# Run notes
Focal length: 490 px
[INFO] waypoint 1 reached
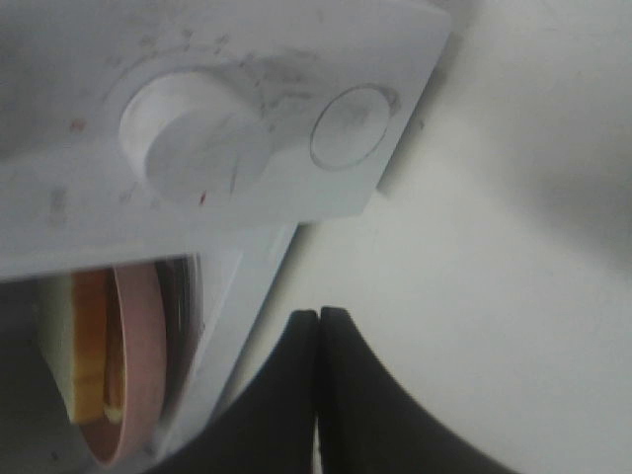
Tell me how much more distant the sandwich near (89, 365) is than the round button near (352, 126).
15.2 cm.
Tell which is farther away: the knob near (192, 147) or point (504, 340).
Point (504, 340).
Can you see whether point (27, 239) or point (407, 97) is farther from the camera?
Point (407, 97).
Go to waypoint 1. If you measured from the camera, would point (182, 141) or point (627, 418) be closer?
Point (182, 141).
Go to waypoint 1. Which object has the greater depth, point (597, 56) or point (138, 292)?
Point (138, 292).
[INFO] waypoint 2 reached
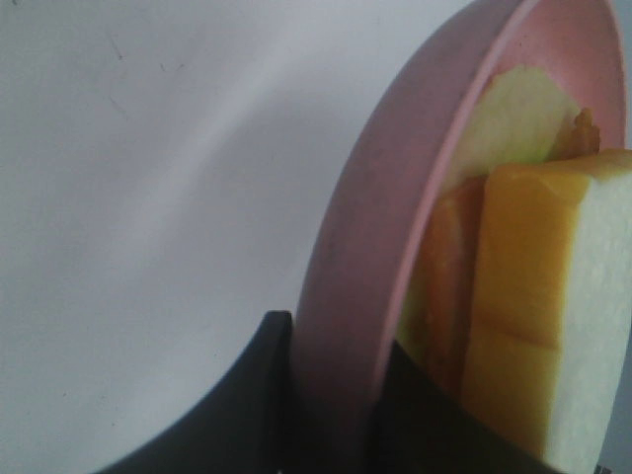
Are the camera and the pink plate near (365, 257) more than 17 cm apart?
No.
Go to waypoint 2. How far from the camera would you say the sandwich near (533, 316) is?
10.3 cm.
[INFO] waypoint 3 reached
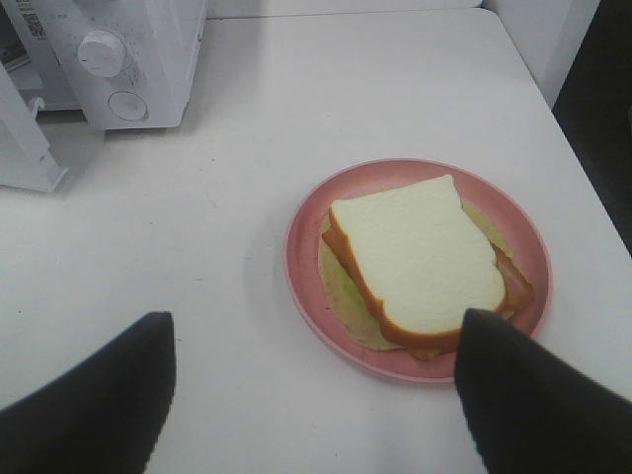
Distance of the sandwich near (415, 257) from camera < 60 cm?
Yes.
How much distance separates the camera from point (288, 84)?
58.6 cm.
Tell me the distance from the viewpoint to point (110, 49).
42.5 cm.
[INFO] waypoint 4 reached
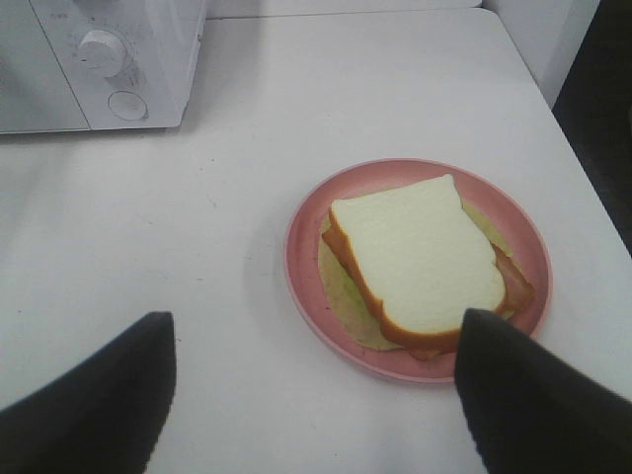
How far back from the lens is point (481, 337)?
10.6 cm.
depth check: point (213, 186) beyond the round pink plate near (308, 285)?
Yes.
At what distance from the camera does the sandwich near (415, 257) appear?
36.4 cm.
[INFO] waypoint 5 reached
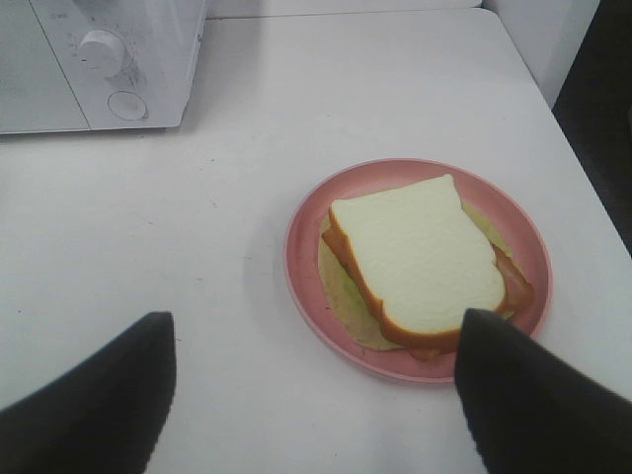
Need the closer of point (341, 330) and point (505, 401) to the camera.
Point (505, 401).
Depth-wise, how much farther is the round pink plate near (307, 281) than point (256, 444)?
6.7 cm.
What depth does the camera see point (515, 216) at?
41.4 cm.
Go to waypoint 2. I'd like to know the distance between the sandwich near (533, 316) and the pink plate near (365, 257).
4.6 cm.
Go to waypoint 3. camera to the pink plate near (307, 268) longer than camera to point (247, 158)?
No.
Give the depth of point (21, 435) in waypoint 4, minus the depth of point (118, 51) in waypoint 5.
-36.3 cm.
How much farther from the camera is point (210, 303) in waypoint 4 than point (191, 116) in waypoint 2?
14.5 cm.
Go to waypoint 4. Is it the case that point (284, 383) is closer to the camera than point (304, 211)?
Yes.
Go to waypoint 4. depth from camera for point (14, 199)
48.0 cm.
